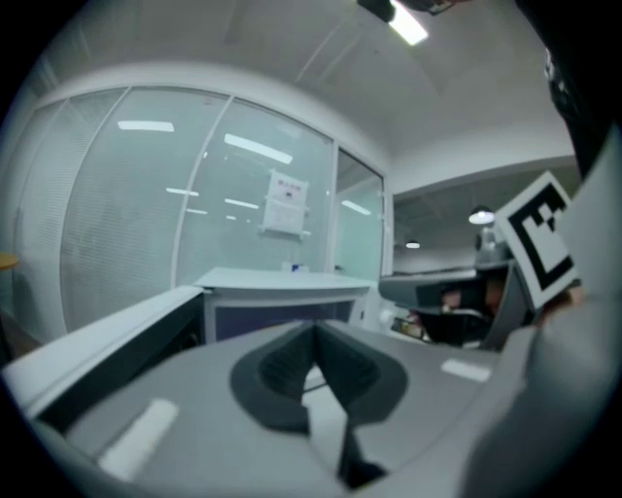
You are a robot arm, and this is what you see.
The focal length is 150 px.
Tell me if the spot at (282, 118) is nearer to the camera than 2 ft. Write 1 for yes and 0 for no.
Answer:
0
Find the distance between the spot at (282, 118) and the spot at (424, 225).
Answer:
19.4 ft
How far would I have to move to get from the spot at (419, 159) to the spot at (344, 246) in a straight line?
Answer:
5.3 ft
